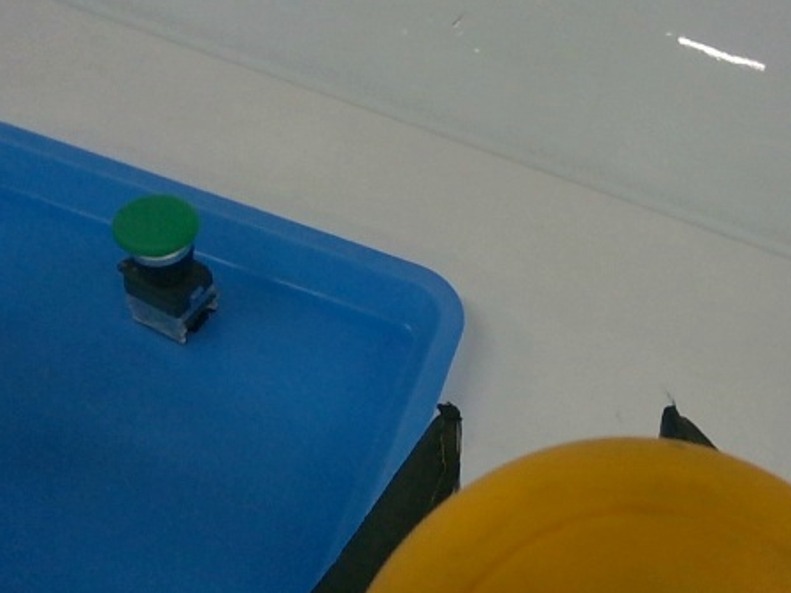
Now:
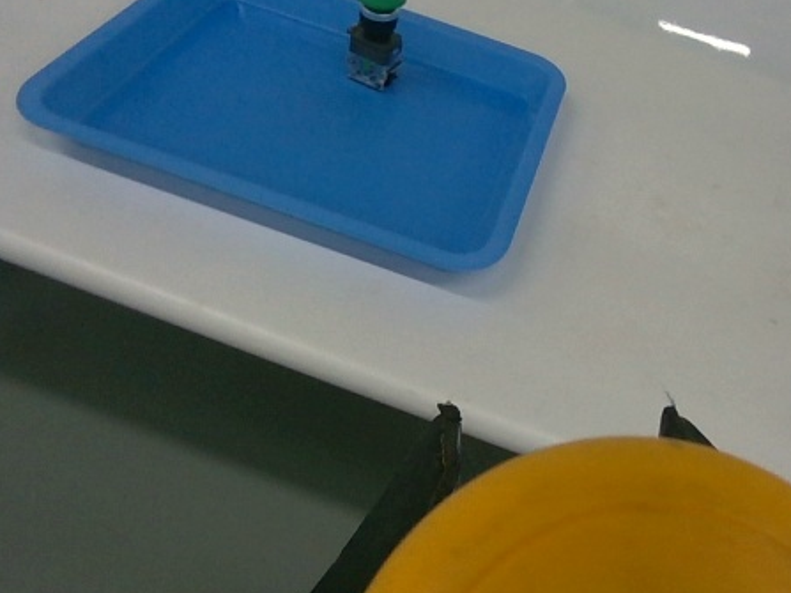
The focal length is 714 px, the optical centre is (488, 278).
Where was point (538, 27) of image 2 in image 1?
[449, 189]
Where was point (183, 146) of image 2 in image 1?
out of view
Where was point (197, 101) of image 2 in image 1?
out of view
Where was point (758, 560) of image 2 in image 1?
on the gripper
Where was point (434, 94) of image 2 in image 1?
[271, 336]
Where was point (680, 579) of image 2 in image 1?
on the gripper
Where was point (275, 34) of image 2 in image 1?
[40, 242]
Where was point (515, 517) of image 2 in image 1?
on the gripper
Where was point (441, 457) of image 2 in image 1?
on the gripper
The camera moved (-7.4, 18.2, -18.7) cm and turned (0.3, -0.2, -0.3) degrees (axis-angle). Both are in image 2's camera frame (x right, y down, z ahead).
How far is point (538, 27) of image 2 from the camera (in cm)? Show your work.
Same point in image 1: (449, 189)
Lens distortion: small
Without the rotation = (449, 189) rotated by (-0.3, 0.2, 0.3) degrees = (452, 193)
Shift in y = 193 - 27 = 166 px
Pixels from centre = 193 - 278 = -85 px
Depth = (focal length * move down - pixels from centre * move ahead) / shift = (714 * 18.2 - (-85) * (-18.7)) / 166 = (12994.8 - 1589.5) / 166 = 11405.3 / 166 = 68.7 cm
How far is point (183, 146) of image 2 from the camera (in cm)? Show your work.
Same point in image 1: out of view, so can't triangulate
Depth ≈ 48.0 cm
